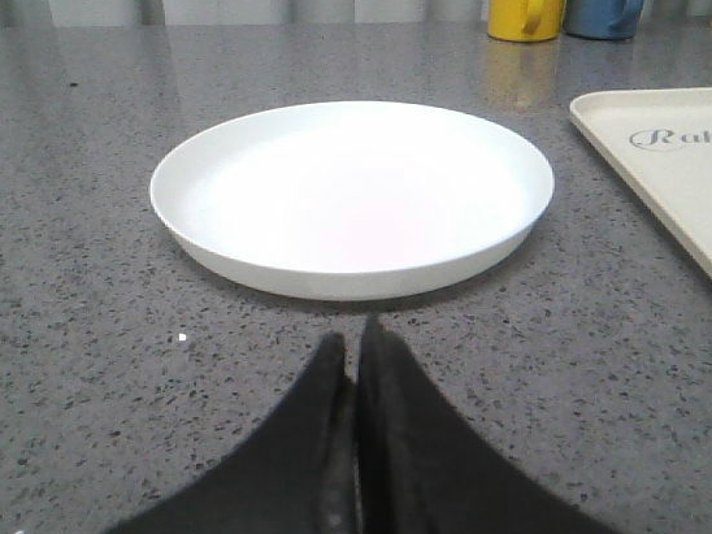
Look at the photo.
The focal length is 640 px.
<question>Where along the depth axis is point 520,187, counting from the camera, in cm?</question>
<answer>29.6 cm.</answer>
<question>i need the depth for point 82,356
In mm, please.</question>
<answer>213 mm.</answer>
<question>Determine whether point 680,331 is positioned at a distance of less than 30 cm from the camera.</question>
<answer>Yes.</answer>
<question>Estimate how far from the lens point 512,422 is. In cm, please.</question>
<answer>18.4 cm.</answer>
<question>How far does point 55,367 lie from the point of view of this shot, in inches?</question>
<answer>8.2 in.</answer>
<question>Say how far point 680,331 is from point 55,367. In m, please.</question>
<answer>0.206 m.</answer>
